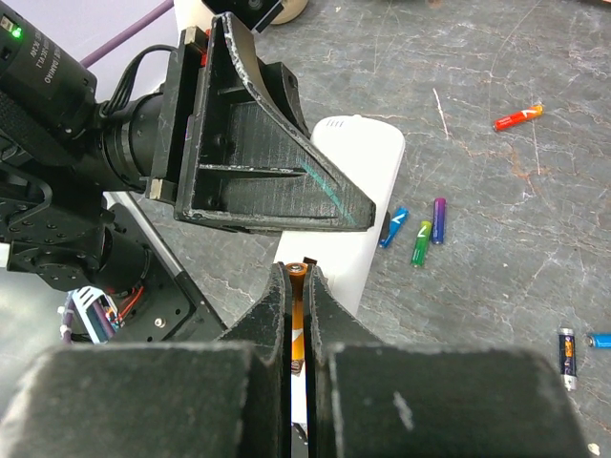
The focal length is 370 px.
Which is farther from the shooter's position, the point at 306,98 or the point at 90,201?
the point at 306,98

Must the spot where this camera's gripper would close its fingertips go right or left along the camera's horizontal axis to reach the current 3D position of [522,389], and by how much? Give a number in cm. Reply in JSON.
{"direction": "right", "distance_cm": 2.1}

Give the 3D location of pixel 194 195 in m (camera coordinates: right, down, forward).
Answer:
(-0.049, -0.015, 0.166)

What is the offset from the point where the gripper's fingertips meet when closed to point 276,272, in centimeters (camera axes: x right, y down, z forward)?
(-0.8, -0.3, -1.3)

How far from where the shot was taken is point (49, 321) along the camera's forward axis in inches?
17.57

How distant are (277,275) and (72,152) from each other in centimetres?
15.7

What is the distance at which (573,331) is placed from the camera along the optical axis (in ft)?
0.911

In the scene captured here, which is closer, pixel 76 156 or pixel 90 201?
pixel 76 156

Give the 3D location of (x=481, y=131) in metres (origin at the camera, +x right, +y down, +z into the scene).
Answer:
(0.176, -0.097, 0.367)

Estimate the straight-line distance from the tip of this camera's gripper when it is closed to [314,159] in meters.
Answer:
0.050

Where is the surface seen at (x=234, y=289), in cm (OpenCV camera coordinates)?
(-7.1, 6.2, 38.4)

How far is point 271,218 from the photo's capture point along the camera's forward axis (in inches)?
6.28

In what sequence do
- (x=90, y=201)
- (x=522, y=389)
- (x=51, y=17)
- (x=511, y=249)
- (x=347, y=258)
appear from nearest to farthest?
(x=522, y=389) < (x=347, y=258) < (x=90, y=201) < (x=511, y=249) < (x=51, y=17)

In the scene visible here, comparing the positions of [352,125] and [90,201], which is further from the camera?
[90,201]

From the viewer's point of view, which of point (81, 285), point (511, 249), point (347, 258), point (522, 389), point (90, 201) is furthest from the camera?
point (81, 285)

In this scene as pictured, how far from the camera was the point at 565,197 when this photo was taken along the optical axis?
318 mm

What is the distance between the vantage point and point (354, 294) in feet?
0.528

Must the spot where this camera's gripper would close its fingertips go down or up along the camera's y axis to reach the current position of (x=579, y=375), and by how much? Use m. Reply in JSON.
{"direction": "down", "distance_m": 0.087}

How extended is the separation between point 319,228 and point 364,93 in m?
0.323

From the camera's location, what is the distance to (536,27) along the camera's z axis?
394mm

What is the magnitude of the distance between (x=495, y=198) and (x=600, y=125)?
11.4cm

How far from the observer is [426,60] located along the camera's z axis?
42.2 centimetres

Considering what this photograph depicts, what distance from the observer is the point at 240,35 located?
177mm

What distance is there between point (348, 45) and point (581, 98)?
0.263 metres

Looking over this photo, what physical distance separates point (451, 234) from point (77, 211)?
298 millimetres

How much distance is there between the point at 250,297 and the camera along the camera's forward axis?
0.374 meters

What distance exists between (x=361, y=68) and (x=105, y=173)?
13.13 inches
